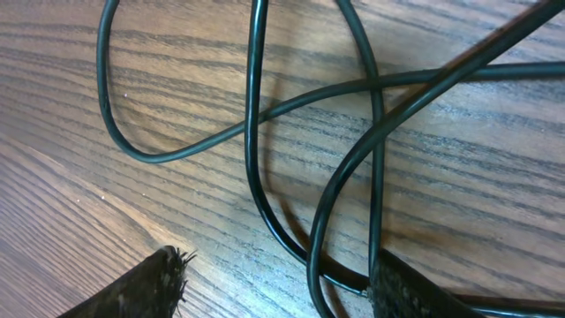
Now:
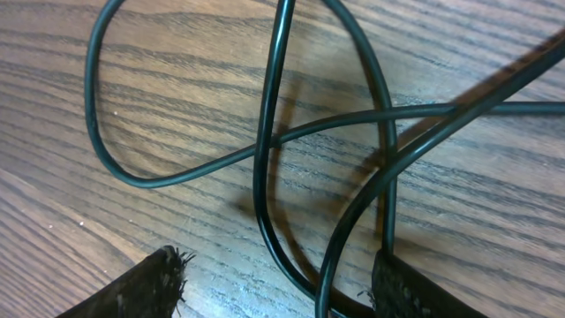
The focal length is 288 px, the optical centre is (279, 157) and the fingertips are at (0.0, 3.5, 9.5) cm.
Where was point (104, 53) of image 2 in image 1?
[113, 39]
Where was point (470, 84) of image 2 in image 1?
[461, 49]
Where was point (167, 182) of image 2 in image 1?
[171, 157]
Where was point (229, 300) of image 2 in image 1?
[232, 267]
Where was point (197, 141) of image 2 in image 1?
[197, 119]
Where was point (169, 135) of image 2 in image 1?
[173, 114]
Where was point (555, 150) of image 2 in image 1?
[554, 115]
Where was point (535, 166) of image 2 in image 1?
[531, 132]
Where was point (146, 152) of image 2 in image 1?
[153, 130]
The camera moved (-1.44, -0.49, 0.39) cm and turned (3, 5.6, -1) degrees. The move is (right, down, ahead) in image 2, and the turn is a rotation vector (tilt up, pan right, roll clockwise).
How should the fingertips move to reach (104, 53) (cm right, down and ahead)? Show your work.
Match in image 1: (113, 39)
Lens distortion: small
Corrected for the turn = (113, 39) rotated by (-3, -5.6, 1) degrees = (79, 46)
Shift in x = 79 - 104 = -25 px
Pixels from centre = 79 - 279 = -200 px
Depth = (focal length · move right - pixels from centre · move ahead) / shift = (288 · (-1.44) - (-200) · 0.39) / (-25) = (-414.72 - (-78)) / (-25) = -336.72 / (-25) = 13.5 cm
Right of the camera ≈ -8.3 cm
Down from the camera ≈ -5.0 cm
From the fingertips = (right, down, depth) - fingertips = (-8.3, -5.0, 13.5) - (0.0, 3.5, 9.5) = (-8.3, -8.5, 4.0) cm
Between the fingers? no
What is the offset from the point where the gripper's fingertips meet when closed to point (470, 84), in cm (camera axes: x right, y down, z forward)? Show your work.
Match in image 1: (461, 49)
Lens distortion: small
Corrected for the turn = (461, 49) rotated by (-3, -5.6, 1) degrees = (423, 74)
Shift in x = 423 - 470 = -47 px
Pixels from centre = 423 - 279 = 144 px
Depth = (focal length · move right - pixels from centre · move ahead) / shift = (288 · (-1.44) - 144 · 0.39) / (-47) = (-414.72 - 56.16) / (-47) = -470.88 / (-47) = 10.0 cm
Right of the camera = (x - centre x) · depth / focal length = (470 - 279) · 10.0 / 288 = 6.6 cm
Down from the camera = (y - centre y) · depth / focal length = (84 - 157) · 10.0 / 288 = -2.5 cm
From the fingertips = (right, down, depth) - fingertips = (6.6, -2.5, 10.0) - (0.0, 3.5, 9.5) = (6.6, -6.0, 0.5) cm
Between the fingers? no
